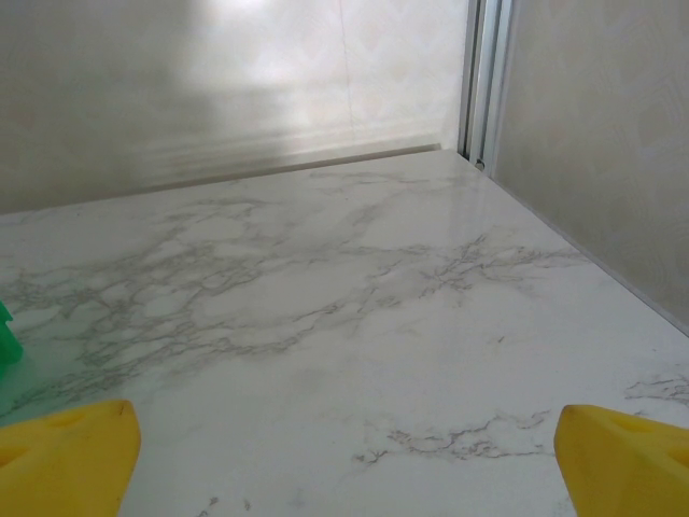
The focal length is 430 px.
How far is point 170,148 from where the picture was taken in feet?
1.49

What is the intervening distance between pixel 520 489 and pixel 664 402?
3.69 inches

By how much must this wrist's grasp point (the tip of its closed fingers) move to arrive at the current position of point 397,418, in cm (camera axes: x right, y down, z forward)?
(2.6, 4.2, 11.8)

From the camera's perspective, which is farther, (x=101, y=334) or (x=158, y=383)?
(x=101, y=334)

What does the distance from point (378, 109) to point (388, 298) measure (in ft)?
0.93

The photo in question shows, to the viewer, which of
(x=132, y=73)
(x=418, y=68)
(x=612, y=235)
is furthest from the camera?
(x=418, y=68)

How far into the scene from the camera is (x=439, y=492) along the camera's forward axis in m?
0.18

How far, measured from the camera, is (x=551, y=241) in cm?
33.1

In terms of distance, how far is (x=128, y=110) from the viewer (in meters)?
0.42

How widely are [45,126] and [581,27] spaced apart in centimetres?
49.7

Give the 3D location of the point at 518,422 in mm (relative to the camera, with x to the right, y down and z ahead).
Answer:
(85, 78, 205)

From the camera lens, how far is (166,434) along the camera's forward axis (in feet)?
0.69

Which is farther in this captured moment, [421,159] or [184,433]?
[421,159]

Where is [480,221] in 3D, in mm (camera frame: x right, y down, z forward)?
(117, -35, 362)

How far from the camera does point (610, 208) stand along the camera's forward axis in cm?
34.8

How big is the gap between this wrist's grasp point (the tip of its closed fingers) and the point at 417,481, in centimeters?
11.4

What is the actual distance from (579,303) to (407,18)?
1.110 feet

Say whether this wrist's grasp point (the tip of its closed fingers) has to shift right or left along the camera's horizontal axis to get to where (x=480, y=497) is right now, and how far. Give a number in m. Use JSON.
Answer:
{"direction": "right", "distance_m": 0.057}

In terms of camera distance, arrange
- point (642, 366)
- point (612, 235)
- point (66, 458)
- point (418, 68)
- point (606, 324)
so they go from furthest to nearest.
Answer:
point (418, 68), point (612, 235), point (606, 324), point (642, 366), point (66, 458)

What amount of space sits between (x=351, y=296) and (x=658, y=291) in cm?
23.3

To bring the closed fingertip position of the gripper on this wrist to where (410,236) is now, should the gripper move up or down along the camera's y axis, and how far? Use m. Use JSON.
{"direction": "up", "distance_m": 0.057}

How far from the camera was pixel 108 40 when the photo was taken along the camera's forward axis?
38.5 centimetres

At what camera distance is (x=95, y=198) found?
1.517ft

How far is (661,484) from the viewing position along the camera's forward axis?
0.06 meters

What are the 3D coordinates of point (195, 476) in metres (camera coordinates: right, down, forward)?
(-0.068, 0.098, 0.192)

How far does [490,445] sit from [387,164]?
1.111 ft

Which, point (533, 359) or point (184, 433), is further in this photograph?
point (533, 359)
